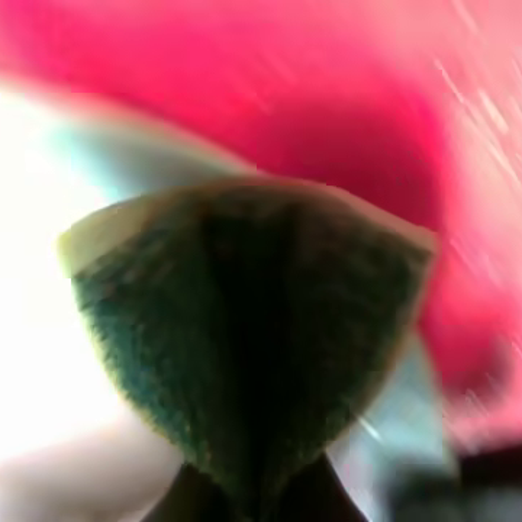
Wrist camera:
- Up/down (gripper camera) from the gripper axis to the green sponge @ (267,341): up
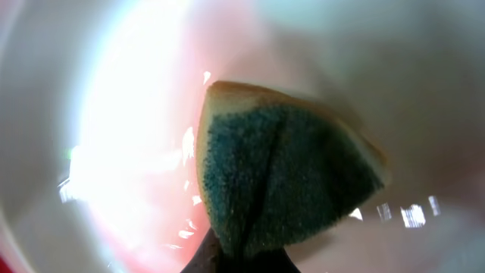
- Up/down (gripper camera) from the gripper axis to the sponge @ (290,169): up
